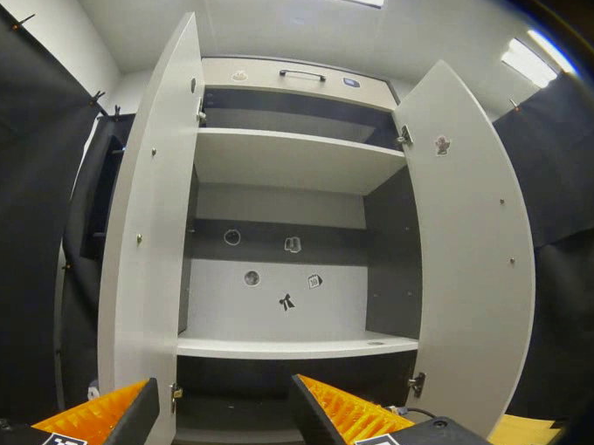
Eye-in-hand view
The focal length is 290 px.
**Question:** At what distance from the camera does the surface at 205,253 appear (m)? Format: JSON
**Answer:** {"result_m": 0.722}

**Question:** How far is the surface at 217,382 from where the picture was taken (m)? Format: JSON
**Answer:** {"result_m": 0.613}

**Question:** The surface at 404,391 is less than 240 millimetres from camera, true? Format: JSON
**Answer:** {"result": false}

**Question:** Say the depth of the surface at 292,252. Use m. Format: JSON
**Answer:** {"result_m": 0.770}

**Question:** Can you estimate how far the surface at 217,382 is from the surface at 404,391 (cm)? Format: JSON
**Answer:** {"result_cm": 48.7}

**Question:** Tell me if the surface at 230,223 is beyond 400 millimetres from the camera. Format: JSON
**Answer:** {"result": true}

